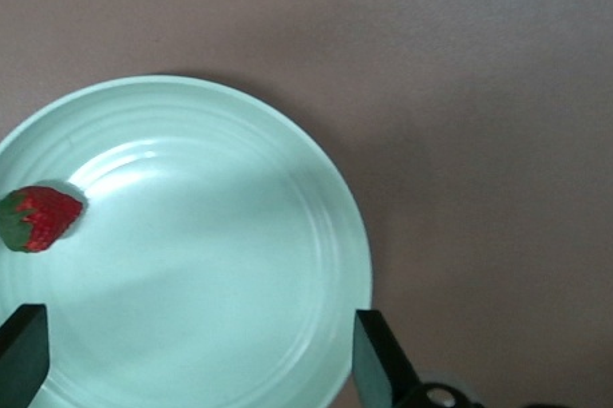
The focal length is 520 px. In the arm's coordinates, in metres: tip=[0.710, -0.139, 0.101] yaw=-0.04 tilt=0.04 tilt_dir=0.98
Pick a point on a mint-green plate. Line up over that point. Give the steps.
Mint-green plate: at (204, 217)
Going straight down, the gripper lands at: (210, 254)
Error right in the picture ~ -0.003 m
Error up in the picture ~ 0.019 m
Picture right, in the arm's axes = (cos(yaw), sin(yaw)) = (cos(-0.04), sin(-0.04)) = (0.999, -0.040)
Picture up, in the arm's axes = (-sin(yaw), cos(yaw)) = (0.040, 0.999)
Move = error right * picture right + error up * picture up = -0.003 * (0.999, -0.040) + 0.019 * (0.040, 0.999) = (-0.002, 0.019) m
New position = tip + move = (0.710, -0.139) + (-0.002, 0.019) = (0.708, -0.120) m
Distance to move = sqrt((-0.002)**2 + 0.019**2) = 0.019 m
Already lined up (within 0.02 m)? 0.019 < 0.02, so yes
